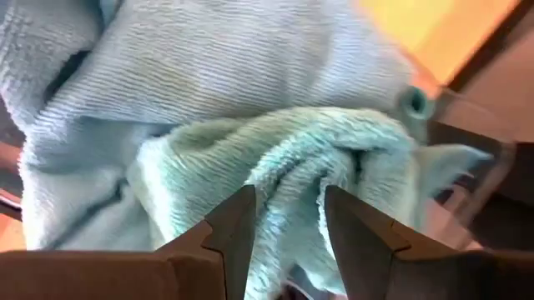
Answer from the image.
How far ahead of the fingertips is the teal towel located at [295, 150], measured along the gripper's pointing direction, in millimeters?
10 mm.
